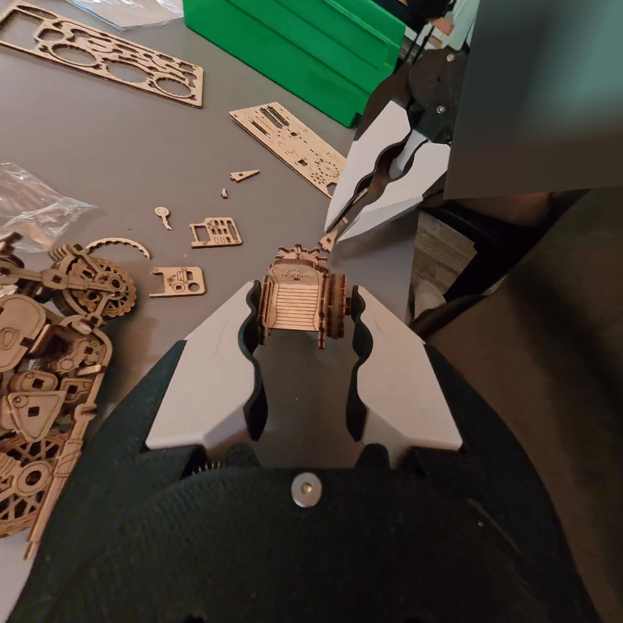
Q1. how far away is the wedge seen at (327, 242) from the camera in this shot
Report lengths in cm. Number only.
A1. 18.3

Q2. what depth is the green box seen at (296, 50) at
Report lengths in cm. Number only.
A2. 34.1

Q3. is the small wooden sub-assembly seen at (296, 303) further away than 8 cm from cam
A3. Yes.

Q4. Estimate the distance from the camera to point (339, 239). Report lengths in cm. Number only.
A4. 18.2

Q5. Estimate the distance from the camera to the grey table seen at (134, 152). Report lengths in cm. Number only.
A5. 21.8

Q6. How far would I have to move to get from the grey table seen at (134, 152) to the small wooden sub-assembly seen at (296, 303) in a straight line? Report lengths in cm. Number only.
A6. 21.0

